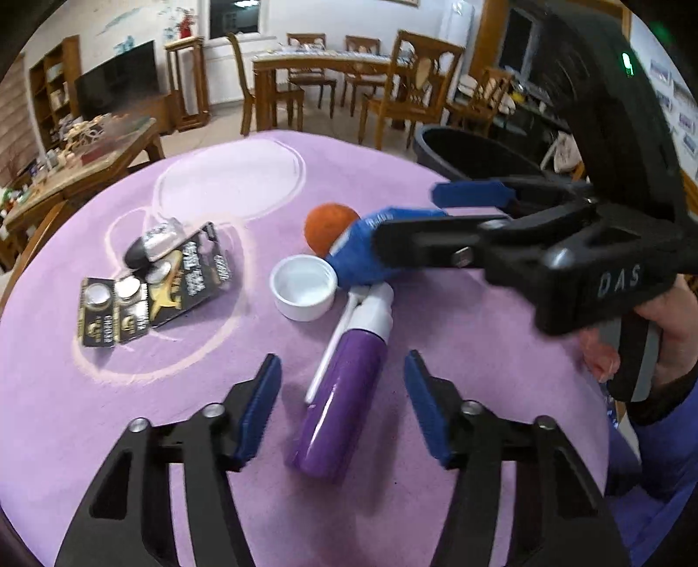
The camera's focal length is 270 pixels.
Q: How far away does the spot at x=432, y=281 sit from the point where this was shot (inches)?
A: approx. 6.5 inches
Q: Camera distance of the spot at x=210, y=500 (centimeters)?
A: approx. 4.1 centimeters
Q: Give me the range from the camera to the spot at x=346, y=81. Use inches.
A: approx. 96.0 inches
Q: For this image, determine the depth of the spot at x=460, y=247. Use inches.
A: approx. 2.6 inches
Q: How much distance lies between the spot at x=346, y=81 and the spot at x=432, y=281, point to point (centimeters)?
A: approx. 333.0 centimeters
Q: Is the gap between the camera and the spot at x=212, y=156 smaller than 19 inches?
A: yes
